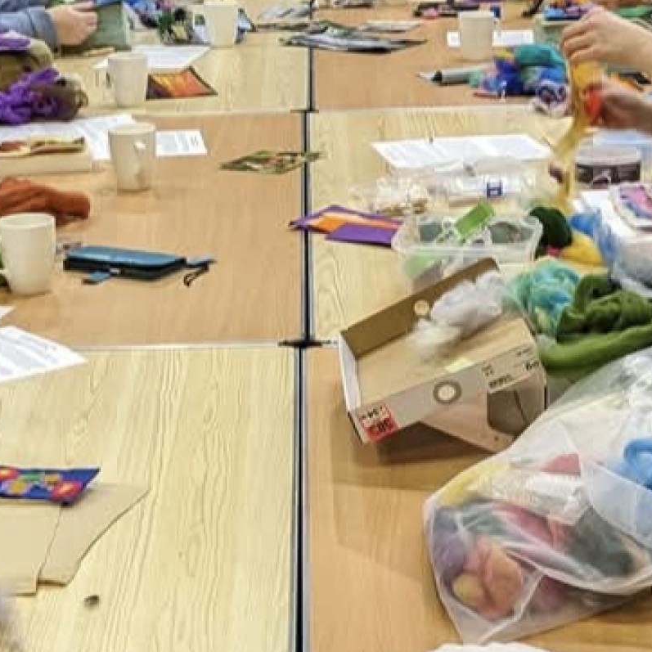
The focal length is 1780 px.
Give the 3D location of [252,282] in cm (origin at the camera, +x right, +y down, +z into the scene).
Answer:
(-10, -6, 238)

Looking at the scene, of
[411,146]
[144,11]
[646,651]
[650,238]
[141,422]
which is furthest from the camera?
[144,11]

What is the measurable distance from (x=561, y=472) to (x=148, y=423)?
535 mm

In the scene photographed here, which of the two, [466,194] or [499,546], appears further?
[466,194]

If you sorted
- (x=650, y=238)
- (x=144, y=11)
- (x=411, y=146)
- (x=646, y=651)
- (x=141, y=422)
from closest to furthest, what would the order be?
(x=646, y=651) → (x=141, y=422) → (x=650, y=238) → (x=411, y=146) → (x=144, y=11)

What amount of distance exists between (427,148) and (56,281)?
2.73ft

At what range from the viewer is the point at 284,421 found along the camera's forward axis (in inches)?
75.4

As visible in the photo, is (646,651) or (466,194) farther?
(466,194)

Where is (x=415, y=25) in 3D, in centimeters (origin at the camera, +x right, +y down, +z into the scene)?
(22, -73, 435)

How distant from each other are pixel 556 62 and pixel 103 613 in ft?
7.20

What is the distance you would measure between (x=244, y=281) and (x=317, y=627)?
96 cm

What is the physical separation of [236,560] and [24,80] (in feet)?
6.62

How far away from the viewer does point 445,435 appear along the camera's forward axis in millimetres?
1840

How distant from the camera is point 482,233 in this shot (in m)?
2.36

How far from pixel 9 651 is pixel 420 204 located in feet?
4.46

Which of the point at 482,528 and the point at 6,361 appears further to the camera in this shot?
the point at 6,361

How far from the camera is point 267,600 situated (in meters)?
1.53

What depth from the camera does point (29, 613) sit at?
1521 millimetres

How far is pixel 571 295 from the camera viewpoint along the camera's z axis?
198cm

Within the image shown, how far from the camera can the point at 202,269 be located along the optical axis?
8.01 ft

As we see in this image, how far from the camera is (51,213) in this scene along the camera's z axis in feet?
8.80

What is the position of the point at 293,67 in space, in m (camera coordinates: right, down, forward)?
(-0.07, -0.56, 3.89)

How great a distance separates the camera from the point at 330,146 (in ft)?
10.2
